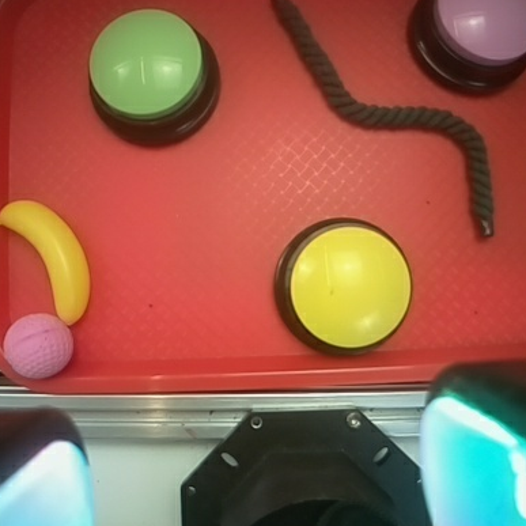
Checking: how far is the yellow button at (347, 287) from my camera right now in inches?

10.3 inches

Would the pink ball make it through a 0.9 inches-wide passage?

Nope

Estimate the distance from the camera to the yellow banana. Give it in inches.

11.2 inches

